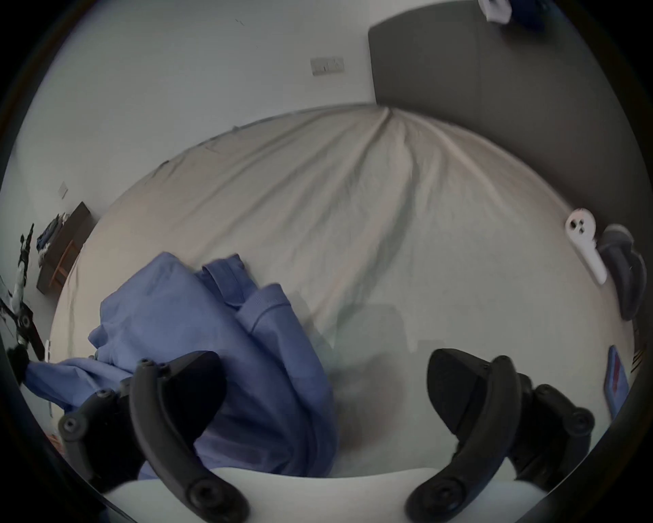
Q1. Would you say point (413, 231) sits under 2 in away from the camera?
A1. No

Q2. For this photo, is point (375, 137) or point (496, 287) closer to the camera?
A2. Pretty sure it's point (496, 287).

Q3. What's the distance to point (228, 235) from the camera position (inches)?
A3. The depth is 6.5 in.

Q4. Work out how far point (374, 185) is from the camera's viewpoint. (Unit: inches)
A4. 5.8 in, roughly.

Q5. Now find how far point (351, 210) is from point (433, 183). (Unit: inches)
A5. About 3.0 in, straight-line.

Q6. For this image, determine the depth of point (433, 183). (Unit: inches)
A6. 5.4 in.

